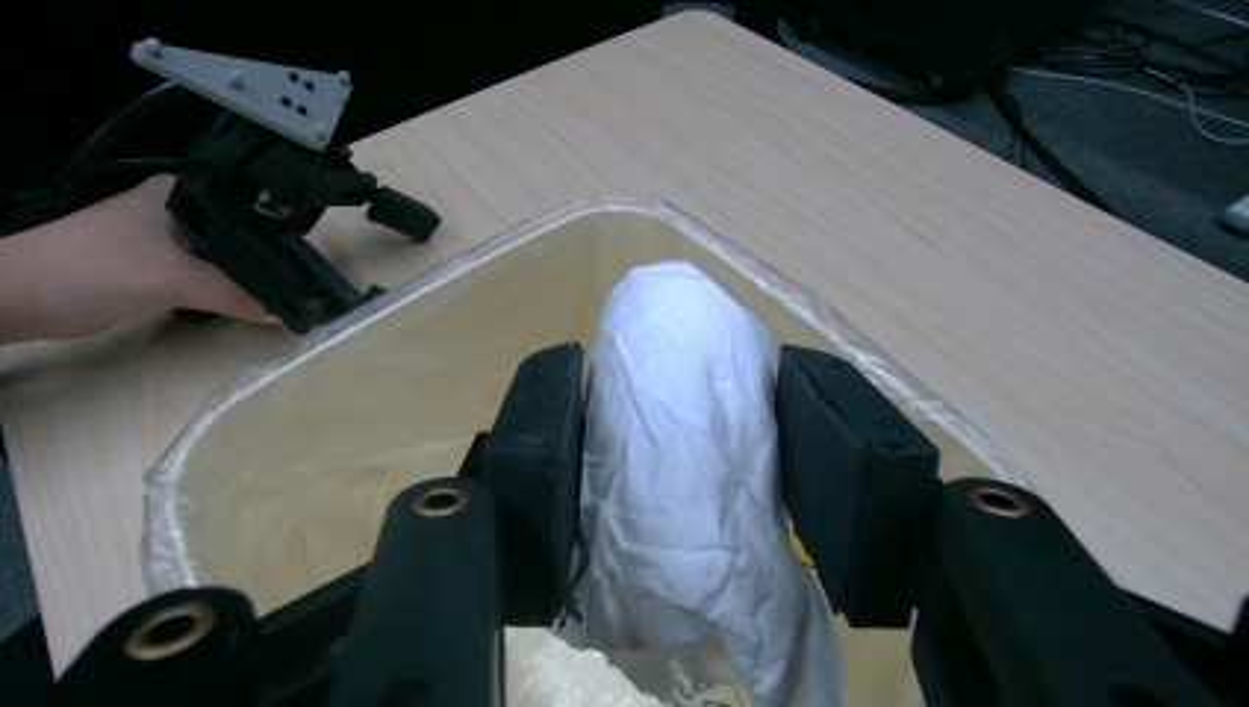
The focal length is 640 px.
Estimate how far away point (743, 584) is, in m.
0.08
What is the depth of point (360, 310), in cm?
18.5
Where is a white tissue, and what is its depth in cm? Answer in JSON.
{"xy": [696, 581], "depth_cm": 8.2}
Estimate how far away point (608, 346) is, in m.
0.10
